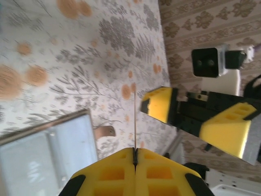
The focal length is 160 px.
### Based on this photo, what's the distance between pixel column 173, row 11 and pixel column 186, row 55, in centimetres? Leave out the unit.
20.5

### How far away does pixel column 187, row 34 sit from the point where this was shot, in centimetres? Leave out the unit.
68.7

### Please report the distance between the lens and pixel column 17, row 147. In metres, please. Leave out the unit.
0.189

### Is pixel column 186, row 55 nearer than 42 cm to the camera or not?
No

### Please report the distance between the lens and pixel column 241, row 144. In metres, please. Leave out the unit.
0.133

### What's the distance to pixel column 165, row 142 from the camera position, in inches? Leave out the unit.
23.9

